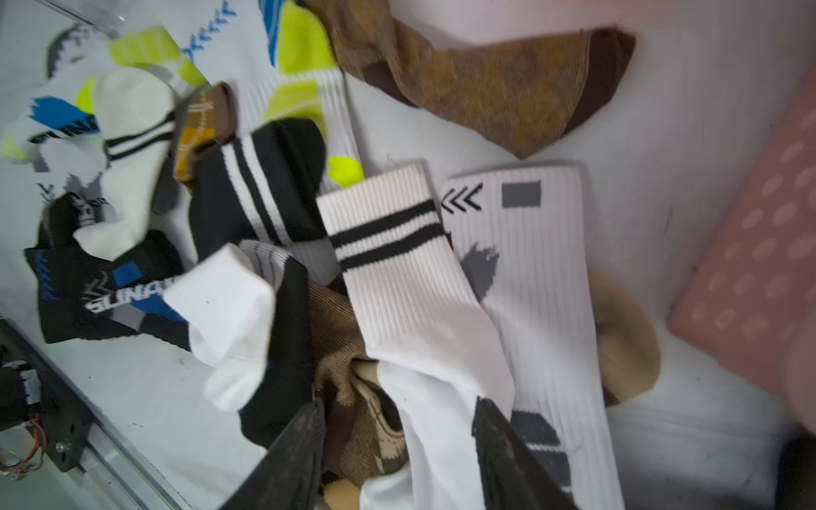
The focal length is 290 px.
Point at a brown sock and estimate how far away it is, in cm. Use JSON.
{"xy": [519, 91], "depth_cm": 15.6}
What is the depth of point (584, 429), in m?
0.140
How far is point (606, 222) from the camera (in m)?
0.167
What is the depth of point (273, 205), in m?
0.196
